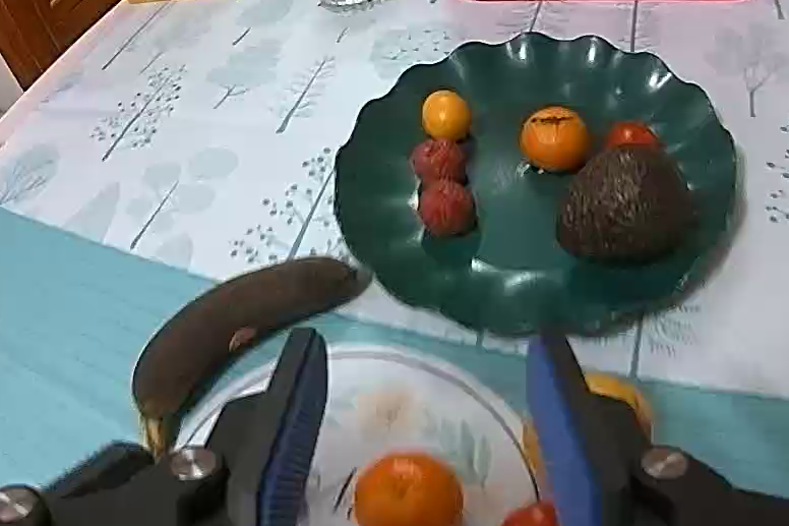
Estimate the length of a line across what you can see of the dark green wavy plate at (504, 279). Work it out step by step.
Actual span ≈ 23.6 cm
Opposite edges: (336, 185), (736, 185)
Span in pixels = 736 - 336 = 400 px
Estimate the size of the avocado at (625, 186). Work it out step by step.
Actual span ≈ 5.8 cm
Opposite edges: (625, 145), (625, 263)
Span in pixels = 263 - 145 = 118 px
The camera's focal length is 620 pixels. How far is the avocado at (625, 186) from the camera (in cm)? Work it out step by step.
Distance from the camera = focal length × actual span / span in pixels = 620 × 5.8 / 118 = 30.5 cm
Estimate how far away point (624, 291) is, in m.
0.301
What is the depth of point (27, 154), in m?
0.519
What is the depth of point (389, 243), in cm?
34.9
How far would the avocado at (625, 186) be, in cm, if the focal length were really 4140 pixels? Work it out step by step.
Distance from the camera = focal length × actual span / span in pixels = 4140 × 5.8 / 118 = 203.5 cm
